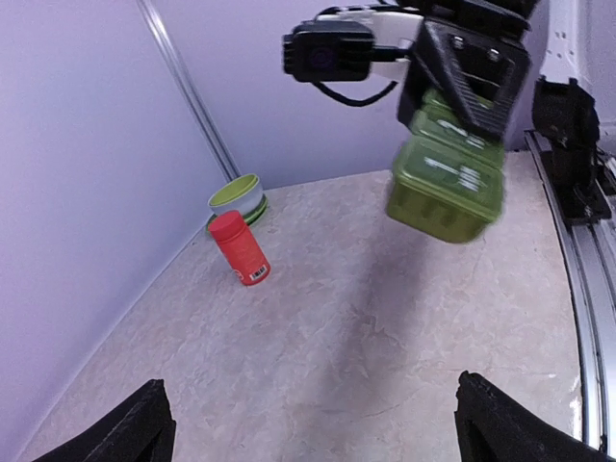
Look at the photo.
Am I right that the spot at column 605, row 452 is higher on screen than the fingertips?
no

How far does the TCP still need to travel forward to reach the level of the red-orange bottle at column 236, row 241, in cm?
35.4 centimetres

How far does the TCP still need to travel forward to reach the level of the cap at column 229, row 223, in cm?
35.8 centimetres

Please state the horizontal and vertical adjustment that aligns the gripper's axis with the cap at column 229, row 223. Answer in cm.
10.9 centimetres left, then 10.6 centimetres down

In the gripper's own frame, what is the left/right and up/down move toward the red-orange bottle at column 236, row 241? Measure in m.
0.101 metres left, then 0.131 metres down

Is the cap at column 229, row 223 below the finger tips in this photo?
no

